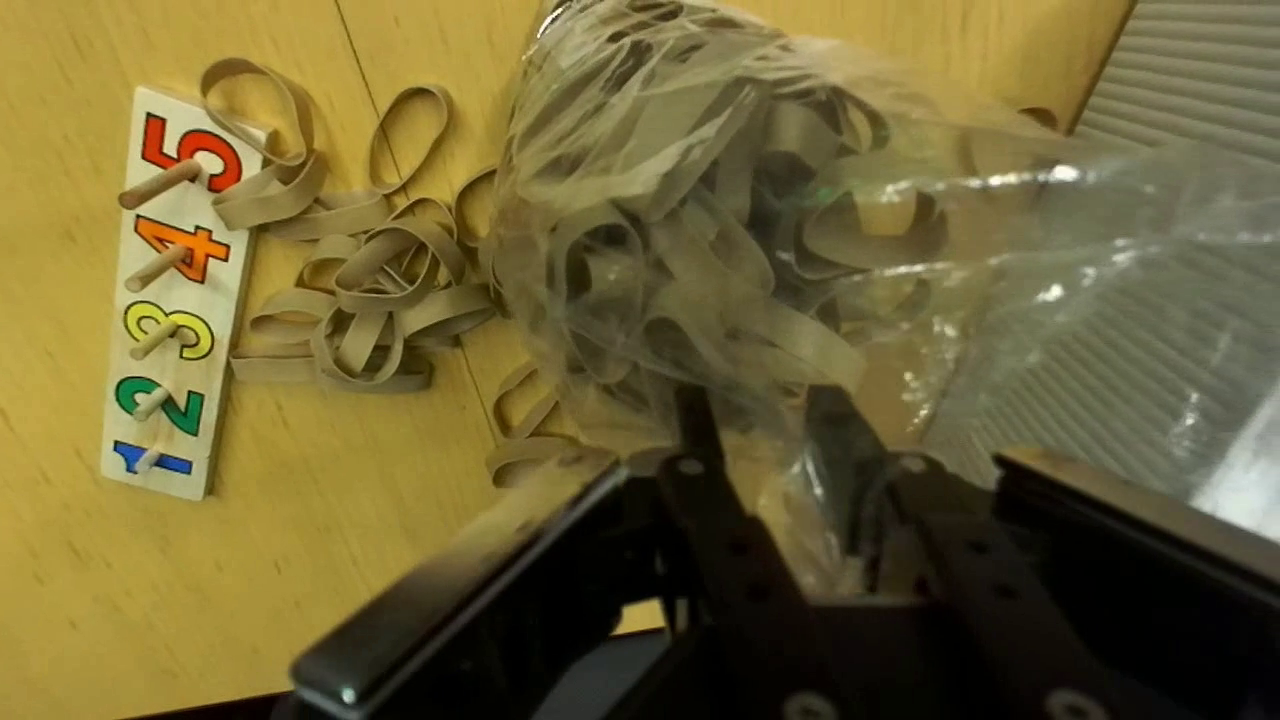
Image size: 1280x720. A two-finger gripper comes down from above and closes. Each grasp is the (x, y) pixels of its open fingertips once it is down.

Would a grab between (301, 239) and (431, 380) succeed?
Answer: Yes

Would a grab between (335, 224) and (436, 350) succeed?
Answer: Yes

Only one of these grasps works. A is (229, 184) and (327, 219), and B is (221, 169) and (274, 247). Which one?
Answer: B

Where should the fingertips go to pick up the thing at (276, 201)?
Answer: [[240, 140], [305, 260]]

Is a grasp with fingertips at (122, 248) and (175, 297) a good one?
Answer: Yes

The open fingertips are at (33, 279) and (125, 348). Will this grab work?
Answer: No

